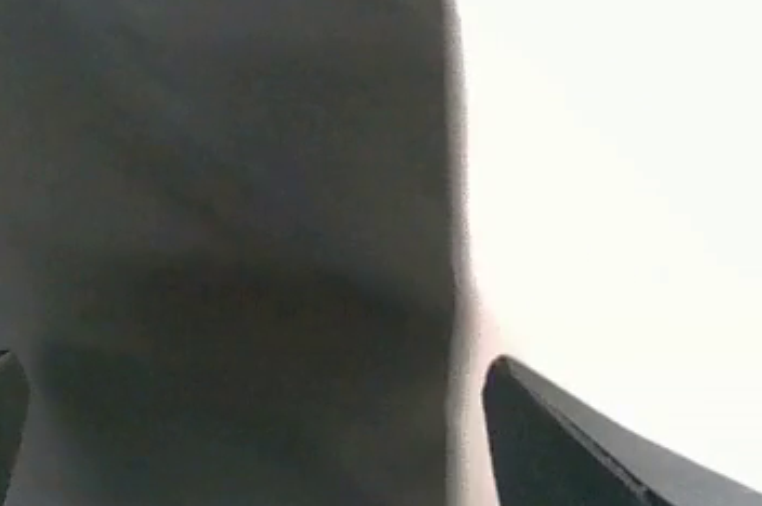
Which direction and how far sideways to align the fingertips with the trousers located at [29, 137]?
Close to 5.4 cm left.
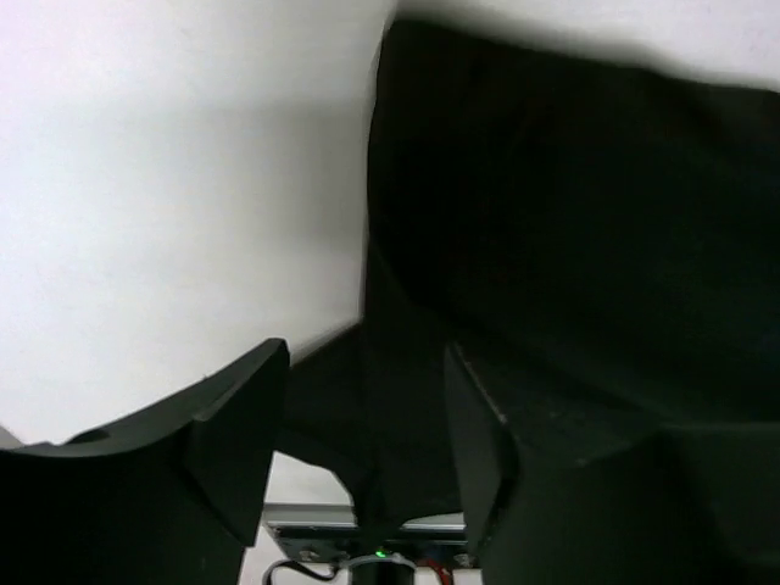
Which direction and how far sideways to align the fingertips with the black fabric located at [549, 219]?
Close to 7.0 cm right.
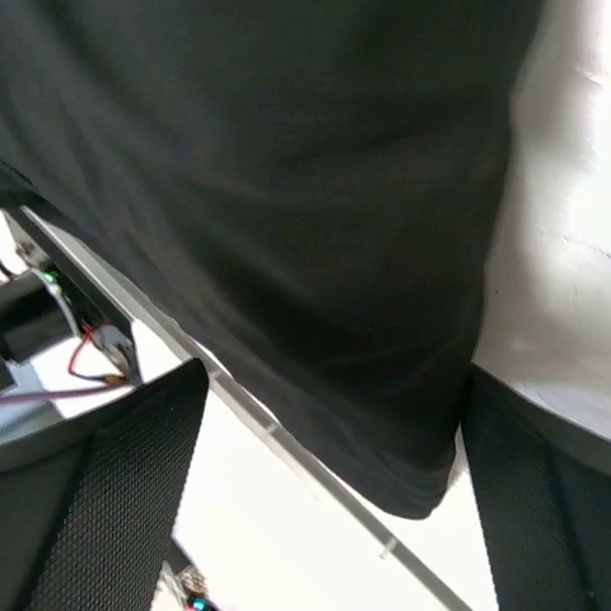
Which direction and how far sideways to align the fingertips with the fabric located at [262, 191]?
Close to 1.3 cm left.
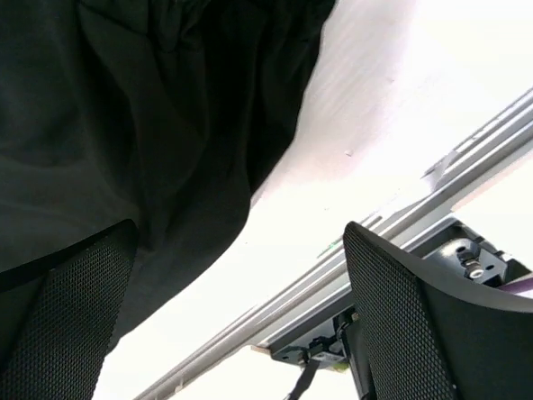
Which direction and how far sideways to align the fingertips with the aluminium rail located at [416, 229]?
Close to 11.5 cm right.
